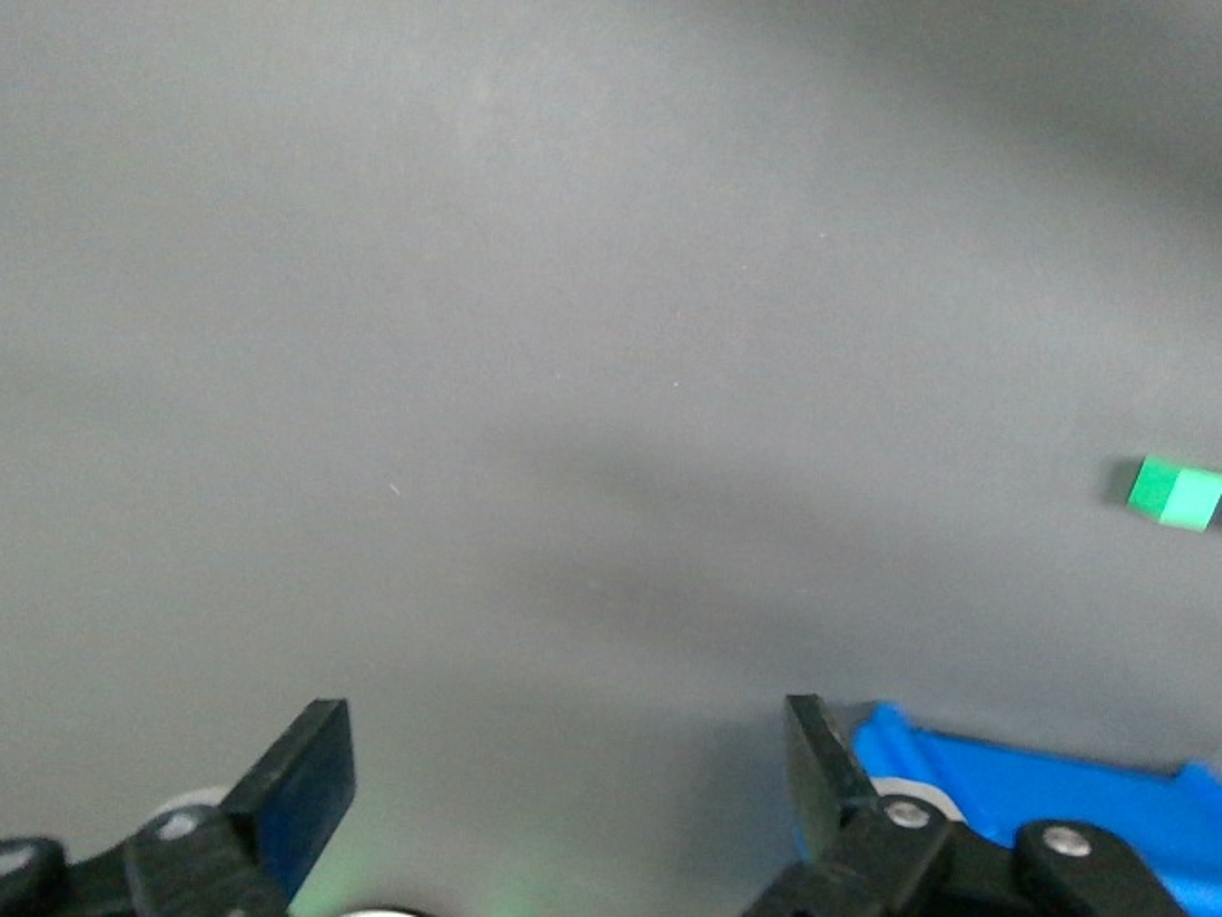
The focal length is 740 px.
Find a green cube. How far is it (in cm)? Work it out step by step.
Location: (1177, 495)
Edge pixels: (1168, 524), (1183, 466)
Size in pixels = √((1183 - 1168)² + (524 - 466)²) = 60 px
Physical size ≈ 4.1 cm
Distance = focal length × physical size / size in pixels = 740 × 4.1 / 60 = 50.6 cm
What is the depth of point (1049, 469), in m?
0.53
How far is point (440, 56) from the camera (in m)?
0.45
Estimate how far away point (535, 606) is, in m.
0.55
